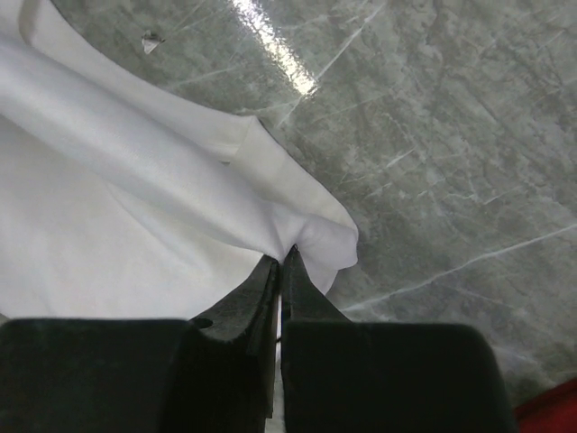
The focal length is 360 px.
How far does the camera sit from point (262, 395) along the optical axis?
6.4 centimetres

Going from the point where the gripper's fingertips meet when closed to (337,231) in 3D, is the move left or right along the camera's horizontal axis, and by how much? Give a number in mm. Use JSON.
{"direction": "right", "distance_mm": 27}

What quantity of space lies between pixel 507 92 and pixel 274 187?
0.449ft

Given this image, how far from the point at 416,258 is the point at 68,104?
0.653ft

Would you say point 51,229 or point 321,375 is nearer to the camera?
point 321,375

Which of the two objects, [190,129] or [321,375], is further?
[190,129]

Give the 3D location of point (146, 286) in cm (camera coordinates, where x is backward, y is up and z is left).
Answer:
(-20.7, -4.2, 8.7)

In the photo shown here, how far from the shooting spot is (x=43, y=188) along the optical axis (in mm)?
207

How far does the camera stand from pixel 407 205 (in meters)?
0.206

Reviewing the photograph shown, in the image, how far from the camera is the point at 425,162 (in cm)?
20.0

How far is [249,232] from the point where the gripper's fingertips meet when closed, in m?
0.018

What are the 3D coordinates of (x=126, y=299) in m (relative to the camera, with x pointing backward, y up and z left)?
(-0.209, -0.050, 0.100)

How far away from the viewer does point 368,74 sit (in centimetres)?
19.4

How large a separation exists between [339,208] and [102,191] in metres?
0.138

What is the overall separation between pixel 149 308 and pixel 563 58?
0.265m

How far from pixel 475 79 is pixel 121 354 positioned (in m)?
0.210

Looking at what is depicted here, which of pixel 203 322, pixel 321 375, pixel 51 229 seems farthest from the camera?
pixel 51 229

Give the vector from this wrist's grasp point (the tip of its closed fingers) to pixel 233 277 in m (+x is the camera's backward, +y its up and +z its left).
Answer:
(-0.046, -0.016, 0.029)

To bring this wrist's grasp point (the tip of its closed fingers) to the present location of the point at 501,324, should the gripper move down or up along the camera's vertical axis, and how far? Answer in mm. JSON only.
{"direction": "down", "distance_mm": 49}

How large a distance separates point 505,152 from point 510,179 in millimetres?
16

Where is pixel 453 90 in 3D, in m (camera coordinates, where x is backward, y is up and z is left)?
(-0.190, 0.067, -0.086)

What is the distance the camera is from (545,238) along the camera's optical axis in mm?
201

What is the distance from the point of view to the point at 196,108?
0.208m

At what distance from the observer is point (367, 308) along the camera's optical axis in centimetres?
22.3

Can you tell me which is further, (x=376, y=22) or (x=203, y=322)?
(x=376, y=22)

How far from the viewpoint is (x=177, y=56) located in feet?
0.667

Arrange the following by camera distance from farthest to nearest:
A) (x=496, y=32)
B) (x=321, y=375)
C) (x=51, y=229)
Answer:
1. (x=51, y=229)
2. (x=496, y=32)
3. (x=321, y=375)
